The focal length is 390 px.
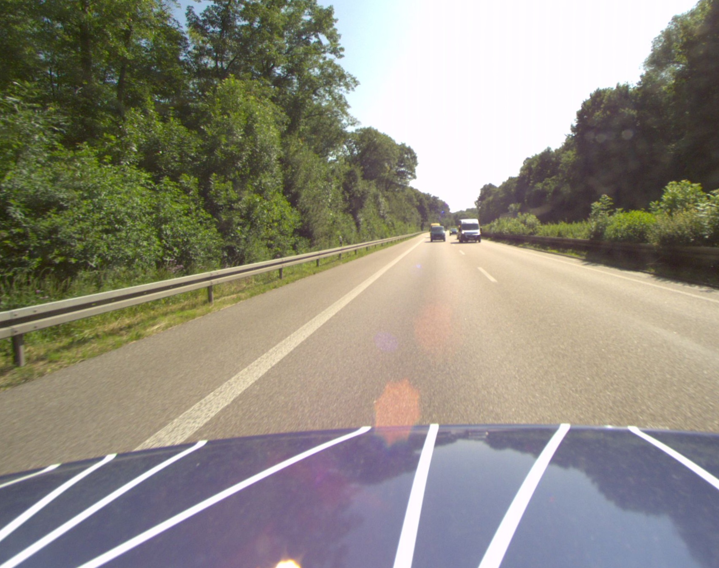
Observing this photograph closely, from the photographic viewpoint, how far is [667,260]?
9.85 metres

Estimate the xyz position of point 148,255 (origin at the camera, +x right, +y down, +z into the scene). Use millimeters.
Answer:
(-5133, -813, 11008)

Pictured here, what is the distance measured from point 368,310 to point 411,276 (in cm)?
551

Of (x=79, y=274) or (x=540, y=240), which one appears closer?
(x=79, y=274)

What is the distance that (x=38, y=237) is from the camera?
8478 millimetres

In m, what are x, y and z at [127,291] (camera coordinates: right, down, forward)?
(-4.28, 0.05, 8.52)

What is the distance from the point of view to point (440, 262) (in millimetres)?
18073

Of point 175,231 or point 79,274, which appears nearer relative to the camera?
point 79,274

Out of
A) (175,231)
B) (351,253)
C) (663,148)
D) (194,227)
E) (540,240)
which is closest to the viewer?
(175,231)

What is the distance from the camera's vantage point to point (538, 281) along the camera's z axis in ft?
34.6

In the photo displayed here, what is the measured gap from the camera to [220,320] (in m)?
8.48

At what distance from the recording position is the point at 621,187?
46027 millimetres

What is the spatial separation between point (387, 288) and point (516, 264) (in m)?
7.40

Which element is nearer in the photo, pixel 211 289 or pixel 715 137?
pixel 211 289

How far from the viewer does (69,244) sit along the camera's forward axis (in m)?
9.21

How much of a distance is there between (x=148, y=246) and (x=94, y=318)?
15.7 ft

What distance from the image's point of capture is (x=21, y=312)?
7.38m

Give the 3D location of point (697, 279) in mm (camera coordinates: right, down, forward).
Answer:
(8445, -27, 8316)

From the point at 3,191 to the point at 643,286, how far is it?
13.9 m

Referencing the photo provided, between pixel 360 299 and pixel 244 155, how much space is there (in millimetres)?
9229

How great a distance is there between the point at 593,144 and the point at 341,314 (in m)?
54.0

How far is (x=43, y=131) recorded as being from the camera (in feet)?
29.3

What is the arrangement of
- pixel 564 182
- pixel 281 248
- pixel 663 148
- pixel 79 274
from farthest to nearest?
pixel 564 182 > pixel 663 148 > pixel 281 248 > pixel 79 274
